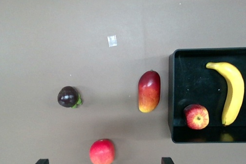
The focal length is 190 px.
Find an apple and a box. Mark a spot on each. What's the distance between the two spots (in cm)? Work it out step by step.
Apple: at (196, 116), depth ≈ 51.1 cm
Box: at (190, 75), depth ≈ 55.6 cm
Difference in the image plane ≈ 11.3 cm
Depth difference = 55.6 - 51.1 = 4.5 cm
Straight-line distance = √(difference in the image plane² + depth difference²) = √(11.3² + 4.5²) = 12.2 cm
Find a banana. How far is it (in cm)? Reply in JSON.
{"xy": [232, 91], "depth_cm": 52.0}
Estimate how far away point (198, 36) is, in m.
0.534
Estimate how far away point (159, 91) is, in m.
0.528
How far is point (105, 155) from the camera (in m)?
0.542
